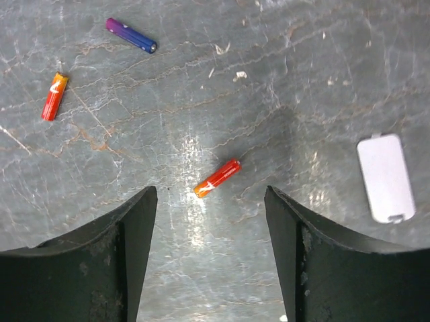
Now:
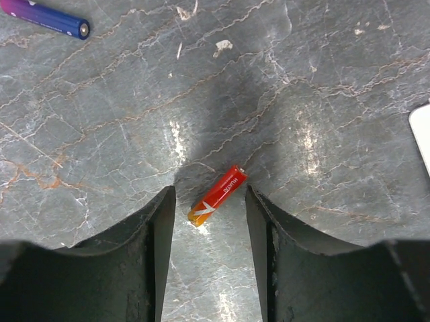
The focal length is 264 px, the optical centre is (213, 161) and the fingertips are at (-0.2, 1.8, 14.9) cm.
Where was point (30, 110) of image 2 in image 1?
[101, 92]
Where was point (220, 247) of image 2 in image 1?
[210, 218]
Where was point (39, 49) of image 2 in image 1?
[119, 54]
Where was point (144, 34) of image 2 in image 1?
[190, 58]
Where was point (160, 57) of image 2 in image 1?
[197, 74]
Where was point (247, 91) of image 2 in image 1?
[251, 107]
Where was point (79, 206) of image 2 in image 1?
[115, 167]
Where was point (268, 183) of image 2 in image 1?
[254, 175]
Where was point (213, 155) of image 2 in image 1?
[219, 147]
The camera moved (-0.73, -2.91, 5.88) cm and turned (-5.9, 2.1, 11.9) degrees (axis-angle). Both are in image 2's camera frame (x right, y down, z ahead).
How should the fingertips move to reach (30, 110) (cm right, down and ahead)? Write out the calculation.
In image 1: (101, 92)
Lens distortion: small
Without the rotation = (101, 92) rotated by (5.9, -2.1, -11.9) degrees = (71, 88)
Shift in x = 71 - 30 = 41 px
Pixels from centre = 71 - 213 = -142 px
Depth = (focal length * move right - pixels from centre * move ahead) / shift = (264 * (-0.73) - (-142) * 5.88) / 41 = (-192.72 - (-834.96)) / 41 = 642.24 / 41 = 15.7 cm
Right of the camera: about -11.1 cm
Down from the camera: about -3.1 cm
Offset = (right, down, depth) - fingertips = (-11.1, -3.1, 15.7) - (-0.2, 1.8, 14.9) = (-10.9, -4.9, 0.8) cm
Between the fingers? no
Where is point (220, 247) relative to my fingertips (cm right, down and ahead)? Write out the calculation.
In image 1: (210, 218)
Lens distortion: small
Without the rotation = (210, 218) rotated by (5.9, -2.1, -11.9) degrees = (209, 191)
Shift in y = 191 - 247 = -56 px
Pixels from centre = 191 - 161 = 30 px
Depth = (focal length * move down - pixels from centre * move ahead) / shift = (264 * (-2.91) - 30 * 5.88) / (-56) = (-768.24 - 176.4) / (-56) = -944.64 / (-56) = 16.9 cm
Right of the camera = (x - centre x) * depth / focal length = (220 - 213) * 16.9 / 264 = 0.4 cm
Down from the camera = (y - centre y) * depth / focal length = (247 - 161) * 16.9 / 264 = 5.5 cm
Offset = (right, down, depth) - fingertips = (0.4, 5.5, 16.9) - (-0.2, 1.8, 14.9) = (0.6, 3.7, 2.0) cm
Between the fingers? no
